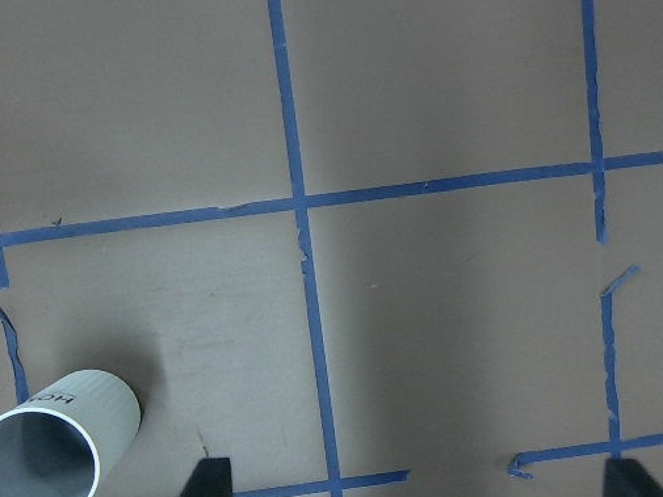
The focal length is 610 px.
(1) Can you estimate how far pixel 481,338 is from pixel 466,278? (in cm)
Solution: 5.2cm
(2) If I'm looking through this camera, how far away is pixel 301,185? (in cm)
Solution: 48.3cm
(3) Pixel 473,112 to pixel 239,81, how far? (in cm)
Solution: 18.3cm
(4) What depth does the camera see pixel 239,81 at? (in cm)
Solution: 47.5cm
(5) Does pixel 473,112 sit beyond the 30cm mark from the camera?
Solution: Yep
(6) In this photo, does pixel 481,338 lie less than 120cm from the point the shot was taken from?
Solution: Yep
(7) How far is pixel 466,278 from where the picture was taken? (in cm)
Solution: 48.9cm
